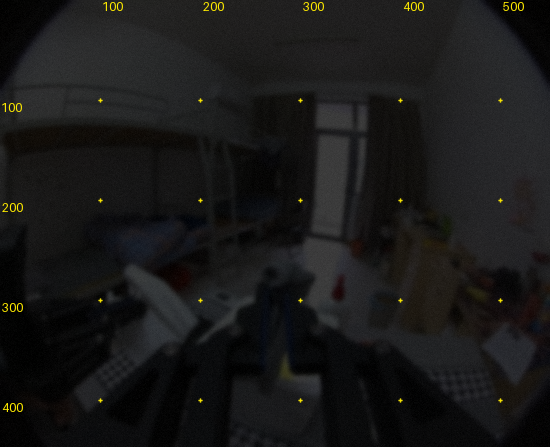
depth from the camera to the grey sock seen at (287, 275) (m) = 0.11
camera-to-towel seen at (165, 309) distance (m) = 0.16
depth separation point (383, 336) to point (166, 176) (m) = 2.04
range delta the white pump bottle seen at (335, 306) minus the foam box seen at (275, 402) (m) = 0.21
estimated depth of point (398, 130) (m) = 2.81
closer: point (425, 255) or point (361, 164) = point (425, 255)
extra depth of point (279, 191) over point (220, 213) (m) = 0.49
